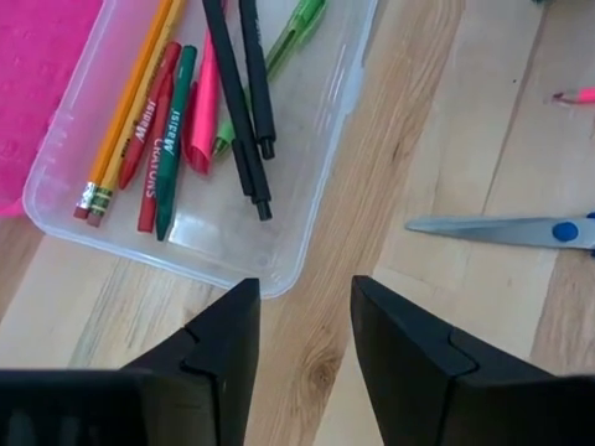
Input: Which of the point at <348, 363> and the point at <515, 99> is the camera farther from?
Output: the point at <515, 99>
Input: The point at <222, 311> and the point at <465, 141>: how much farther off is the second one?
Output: 14.9 centimeters
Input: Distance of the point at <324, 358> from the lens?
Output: 20.5 centimeters
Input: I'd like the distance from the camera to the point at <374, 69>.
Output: 23.7 centimeters
